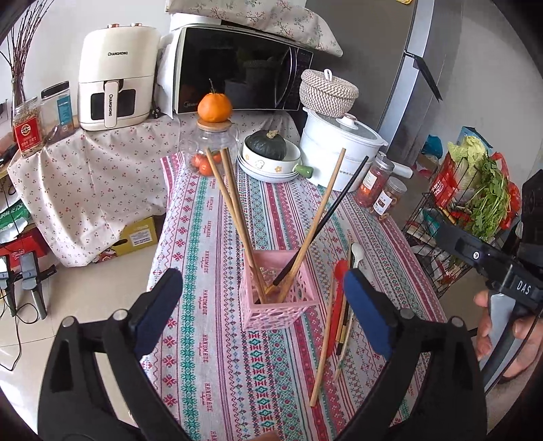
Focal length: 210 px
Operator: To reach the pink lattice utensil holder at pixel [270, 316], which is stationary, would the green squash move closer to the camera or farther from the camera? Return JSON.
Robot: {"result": "closer"}
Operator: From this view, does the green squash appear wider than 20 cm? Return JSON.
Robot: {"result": false}
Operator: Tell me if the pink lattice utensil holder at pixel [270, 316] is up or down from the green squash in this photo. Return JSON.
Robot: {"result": "down"}
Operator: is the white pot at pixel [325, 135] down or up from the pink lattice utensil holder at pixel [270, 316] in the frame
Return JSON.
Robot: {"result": "up"}
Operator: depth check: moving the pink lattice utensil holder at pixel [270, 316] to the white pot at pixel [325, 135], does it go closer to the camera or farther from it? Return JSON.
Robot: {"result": "farther"}
